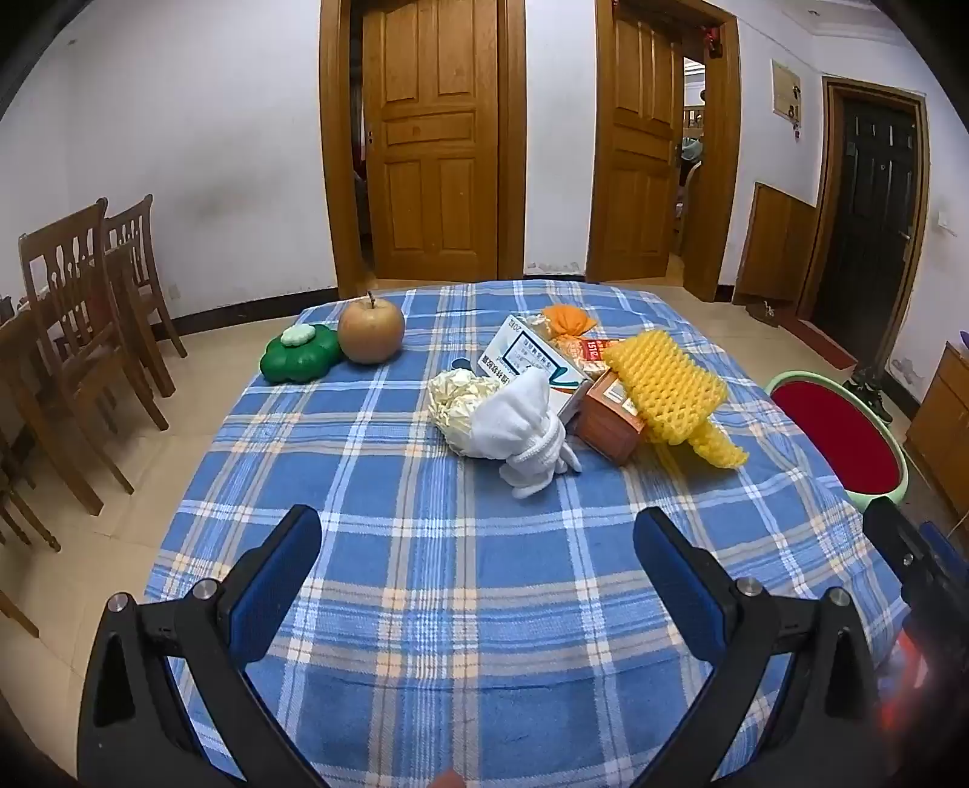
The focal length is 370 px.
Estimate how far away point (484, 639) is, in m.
0.155
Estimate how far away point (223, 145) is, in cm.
119.1
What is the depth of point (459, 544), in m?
0.202
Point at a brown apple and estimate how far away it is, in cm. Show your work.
Pixel: (371, 323)
Endpoints: (355, 362), (385, 299)
Span in pixels = √((385 − 355)² + (362 − 299)²) = 70 px
True span ≈ 6.9 cm
Depth = focal length × true span ÷ span in pixels = 370 × 6.9 ÷ 70 = 36.5 cm
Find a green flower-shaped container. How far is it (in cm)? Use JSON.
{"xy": [307, 362], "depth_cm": 33.6}
